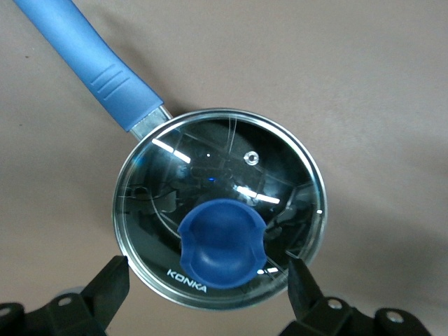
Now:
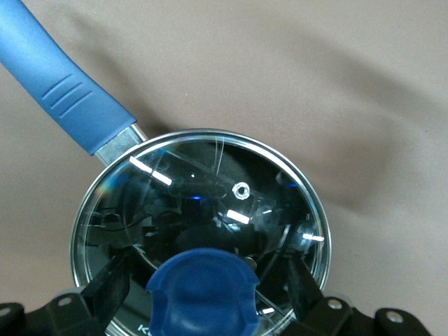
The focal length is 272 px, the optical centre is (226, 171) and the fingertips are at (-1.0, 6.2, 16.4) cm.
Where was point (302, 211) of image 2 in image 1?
[303, 178]
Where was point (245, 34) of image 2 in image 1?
[253, 27]
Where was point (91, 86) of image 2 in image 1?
[129, 73]
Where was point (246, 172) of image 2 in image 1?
[255, 145]
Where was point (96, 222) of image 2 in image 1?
[128, 194]
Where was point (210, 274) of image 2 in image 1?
[228, 221]
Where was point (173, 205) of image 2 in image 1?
[193, 182]
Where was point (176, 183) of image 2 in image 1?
[194, 160]
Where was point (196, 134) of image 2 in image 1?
[213, 112]
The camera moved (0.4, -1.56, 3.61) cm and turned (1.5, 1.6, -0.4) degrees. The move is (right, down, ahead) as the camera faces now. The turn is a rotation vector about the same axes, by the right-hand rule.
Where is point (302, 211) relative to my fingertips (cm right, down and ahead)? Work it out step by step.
Match in image 1: (303, 178)
Lens distortion: small
With the camera's turn undone = (303, 178) rotated by (-1.5, -1.6, 0.4) degrees = (295, 186)
Parallax in y = 186 − 211 = -25 px
Pixels from centre = 186 − 171 = 15 px
Depth = (focal length × move down − pixels from centre × move ahead) / parallax = (272 × (-1.56) − 15 × 3.61) / (-25) = (-424.32 − 54.15) / (-25) = -478.47 / (-25) = 19.1 cm
Right of the camera = (x − centre x) × depth / focal length = (302 − 226) × 19.1 / 272 = 5.3 cm
Down from the camera = (y − centre y) × depth / focal length = (211 − 171) × 19.1 / 272 = 2.8 cm
From the fingertips = (right, down, depth) − fingertips = (5.3, 2.8, 19.1) − (-1.0, 6.2, 16.4) = (6.3, -3.4, 2.7) cm
Between the fingers? no
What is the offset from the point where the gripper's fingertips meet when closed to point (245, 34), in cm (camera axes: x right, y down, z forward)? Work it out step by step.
Match in image 1: (253, 27)
Lens distortion: small
With the camera's turn undone = (253, 27) rotated by (-1.5, -1.6, 0.4) degrees = (246, 36)
Parallax in y = 36 − 34 = 2 px, too small to triangulate
Estimated depth ≈ 23.6 cm
Right of the camera = (x − centre x) × depth / focal length = (245 − 226) × 23.6 / 272 = 1.6 cm
Down from the camera = (y − centre y) × depth / focal length = (34 − 171) × 23.6 / 272 = -11.9 cm
From the fingertips = (right, down, depth) − fingertips = (1.6, -11.9, 23.6) − (-1.0, 6.2, 16.4) = (2.6, -18.1, 7.2) cm
Between the fingers? no
